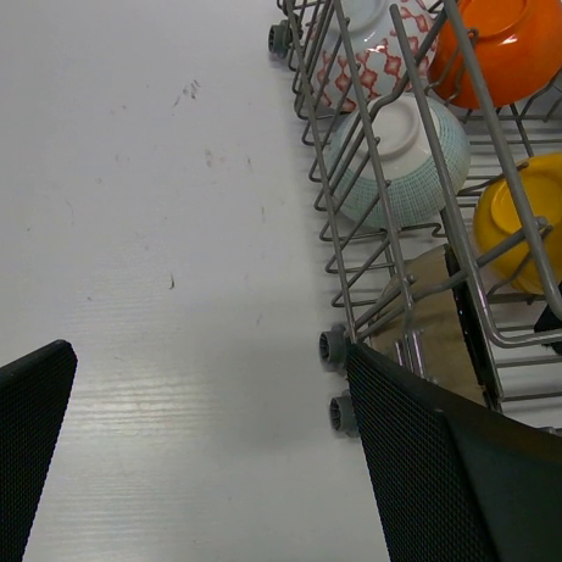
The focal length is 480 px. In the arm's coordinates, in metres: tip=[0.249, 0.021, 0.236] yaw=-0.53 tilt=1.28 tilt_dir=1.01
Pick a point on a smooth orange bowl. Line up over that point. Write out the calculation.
Smooth orange bowl: at (523, 45)
Where the gripper would land: (192, 438)
Gap right in the picture ≈ 0.255 m
Gap up in the picture ≈ 0.297 m
Picture right, in the arm's axes = (cos(yaw), sin(yaw)) = (cos(-0.53), sin(-0.53)) = (0.863, -0.506)
Picture up, in the arm's axes = (-sin(yaw), cos(yaw)) = (0.506, 0.863)
Move = gap right × picture right + gap up × picture up = 0.255 × (0.863, -0.506) + 0.297 × (0.506, 0.863) = (0.370, 0.127) m
Goal = tip + move = (0.249, 0.021) + (0.370, 0.127) = (0.619, 0.148) m
Length of the move = √(0.370² + 0.127²) = 0.391 m
Lined up before moving (within 0.02 m)? 0.391 ≥ 0.02, so no
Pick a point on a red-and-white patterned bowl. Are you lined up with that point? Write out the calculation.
Red-and-white patterned bowl: at (371, 29)
Where the gripper would land: (192, 438)
Gap right in the picture ≈ 0.127 m
Gap up in the picture ≈ 0.298 m
Picture right, in the arm's axes = (cos(yaw), sin(yaw)) = (cos(-0.53), sin(-0.53)) = (0.863, -0.506)
Picture up, in the arm's axes = (-sin(yaw), cos(yaw)) = (0.506, 0.863)
Move = gap right × picture right + gap up × picture up = 0.127 × (0.863, -0.506) + 0.298 × (0.506, 0.863) = (0.260, 0.193) m
Goal = tip + move = (0.249, 0.021) + (0.260, 0.193) = (0.509, 0.214) m
Length of the move = √(0.260² + 0.193²) = 0.324 m
Lined up (within 0.02 m)? 0.324 ≥ 0.02, so no
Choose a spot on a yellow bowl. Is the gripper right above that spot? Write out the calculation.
Yellow bowl: at (561, 183)
Where the gripper would land: (192, 438)
Gap right in the picture ≈ 0.246 m
Gap up in the picture ≈ 0.159 m
Picture right, in the arm's axes = (cos(yaw), sin(yaw)) = (cos(-0.53), sin(-0.53)) = (0.863, -0.506)
Picture up, in the arm's axes = (-sin(yaw), cos(yaw)) = (0.506, 0.863)
Move = gap right × picture right + gap up × picture up = 0.246 × (0.863, -0.506) + 0.159 × (0.506, 0.863) = (0.293, 0.013) m
Goal = tip + move = (0.249, 0.021) + (0.293, 0.013) = (0.542, 0.034) m
Length of the move = √(0.293² + 0.013²) = 0.293 m
Lined up (within 0.02 m)? 0.293 ≥ 0.02, so no
